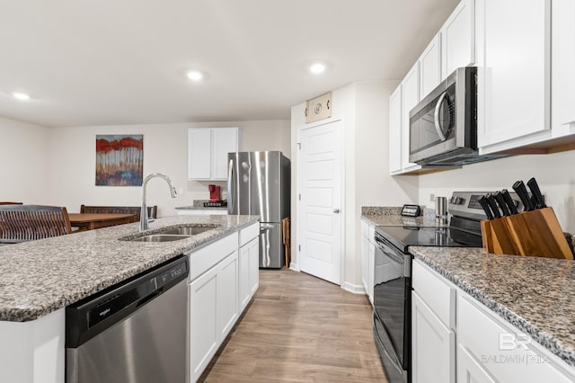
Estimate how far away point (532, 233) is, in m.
1.125
